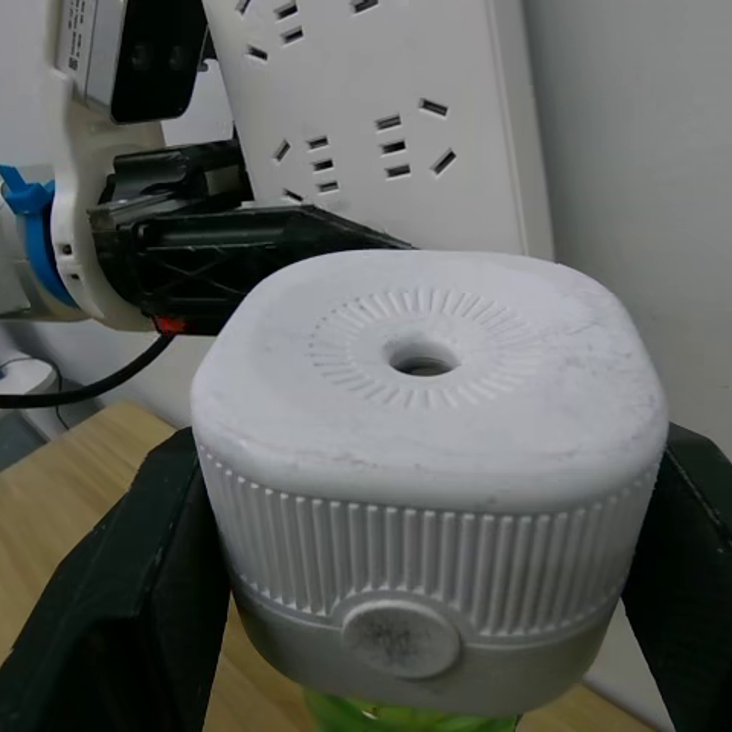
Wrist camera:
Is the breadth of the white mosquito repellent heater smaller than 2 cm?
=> No.
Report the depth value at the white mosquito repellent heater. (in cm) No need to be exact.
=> 7
